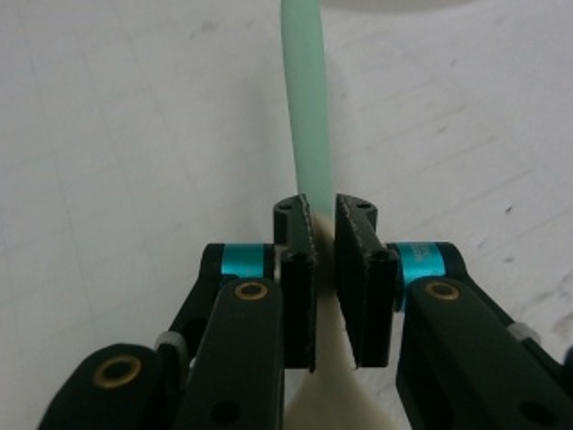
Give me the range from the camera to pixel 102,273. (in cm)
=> 13.5 cm
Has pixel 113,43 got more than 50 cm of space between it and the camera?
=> nope
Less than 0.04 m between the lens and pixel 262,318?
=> nope
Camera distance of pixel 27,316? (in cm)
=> 12.8 cm
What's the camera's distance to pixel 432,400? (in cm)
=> 6.3 cm
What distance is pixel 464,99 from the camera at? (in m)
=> 0.172 m
